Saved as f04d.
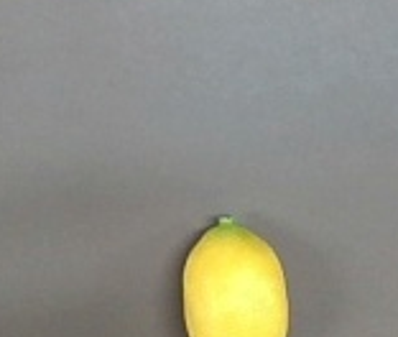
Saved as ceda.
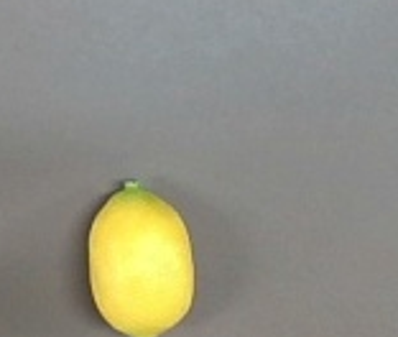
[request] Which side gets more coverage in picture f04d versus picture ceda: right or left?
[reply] left
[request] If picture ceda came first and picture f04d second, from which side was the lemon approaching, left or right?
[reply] left
